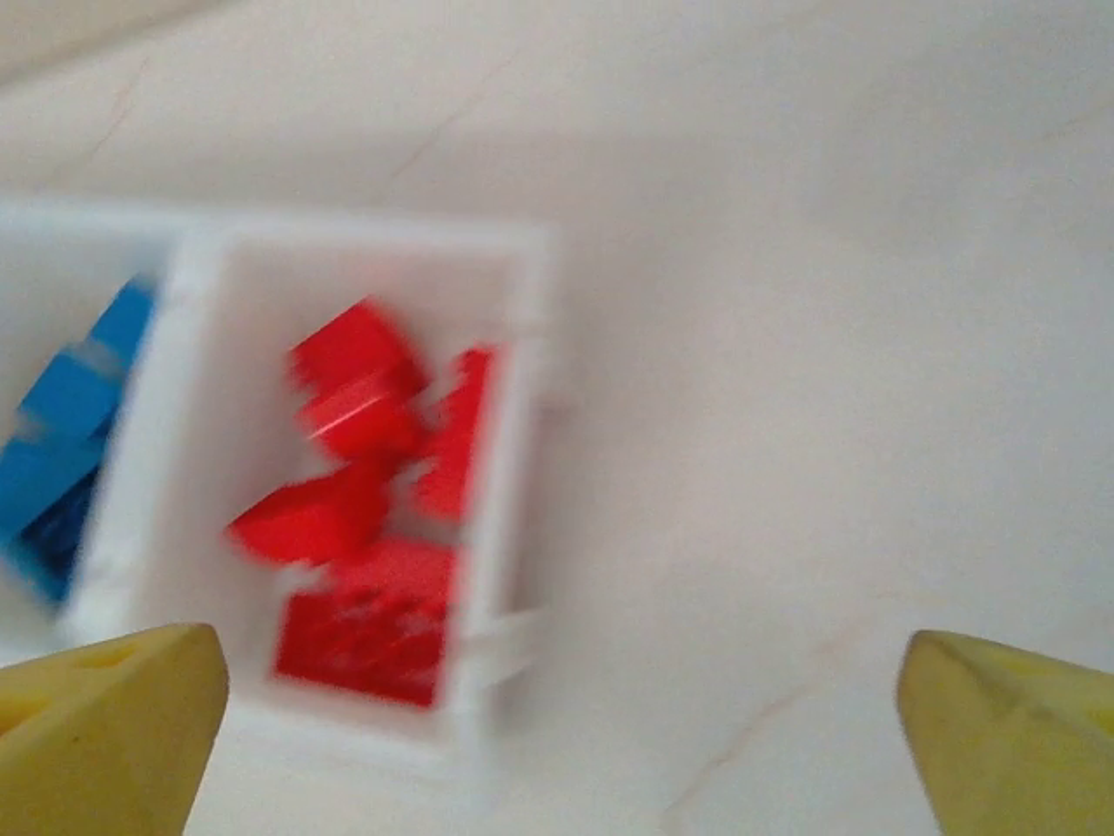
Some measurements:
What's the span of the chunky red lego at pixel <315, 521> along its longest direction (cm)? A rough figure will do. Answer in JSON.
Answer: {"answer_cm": 5}
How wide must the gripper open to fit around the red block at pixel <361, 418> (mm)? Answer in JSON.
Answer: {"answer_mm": 34}
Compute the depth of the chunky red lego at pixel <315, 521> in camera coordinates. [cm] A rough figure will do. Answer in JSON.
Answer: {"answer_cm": 22}
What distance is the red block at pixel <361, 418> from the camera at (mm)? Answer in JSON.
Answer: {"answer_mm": 246}
